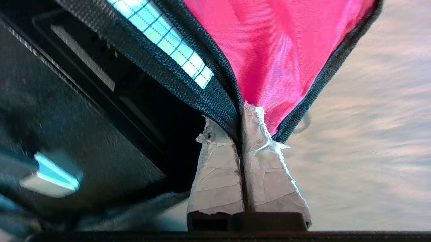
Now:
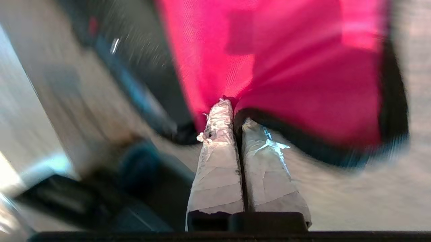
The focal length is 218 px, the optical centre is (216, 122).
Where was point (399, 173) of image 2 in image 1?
[382, 197]
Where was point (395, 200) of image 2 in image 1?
[376, 218]
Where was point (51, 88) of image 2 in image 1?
out of view
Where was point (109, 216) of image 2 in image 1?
out of view
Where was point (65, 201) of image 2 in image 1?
out of view
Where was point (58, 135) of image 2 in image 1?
out of view
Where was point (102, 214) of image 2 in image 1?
out of view
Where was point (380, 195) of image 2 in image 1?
[362, 216]
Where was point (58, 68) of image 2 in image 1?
out of view
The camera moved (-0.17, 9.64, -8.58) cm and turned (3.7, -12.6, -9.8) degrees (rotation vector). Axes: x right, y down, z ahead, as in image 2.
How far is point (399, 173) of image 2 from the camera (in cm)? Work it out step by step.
Same point in image 1: (382, 197)
Lens distortion: small
With the camera's turn undone = (382, 197) rotated by (-3.7, 12.6, 9.8) degrees = (460, 272)
Parallax in y = 272 − 173 = 99 px
Pixels from centre = 272 − 122 = 150 px
Depth = (focal length × move down − pixels from centre × move ahead) / parallax = (218 × 9.64 − 150 × (-8.58)) / 99 = (2101.52 − (-1287)) / 99 = 3388.52 / 99 = 34.2 cm
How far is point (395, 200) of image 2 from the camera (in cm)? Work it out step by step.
Same point in image 1: (376, 218)
Lens distortion: small
With the camera's turn undone = (376, 218) rotated by (-3.7, 12.6, 9.8) degrees = (447, 297)
Parallax in y = 297 − 200 = 97 px
Pixels from centre = 297 − 122 = 175 px
Depth = (focal length × move down − pixels from centre × move ahead) / parallax = (218 × 9.64 − 175 × (-8.58)) / 97 = (2101.52 − (-1501.5)) / 97 = 3603.02 / 97 = 37.1 cm
